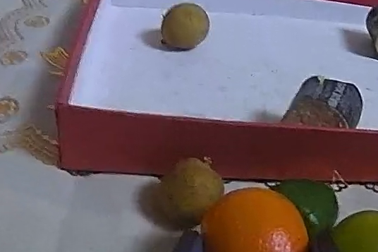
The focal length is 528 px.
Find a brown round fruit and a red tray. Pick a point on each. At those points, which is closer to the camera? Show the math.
Brown round fruit: pixel (184, 27), depth ≈ 31.7 cm
Red tray: pixel (330, 157), depth ≈ 23.5 cm
Depths: 23.5 < 31.7
Closer: red tray
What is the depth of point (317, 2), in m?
0.397
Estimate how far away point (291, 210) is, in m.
0.161
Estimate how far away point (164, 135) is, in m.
0.216
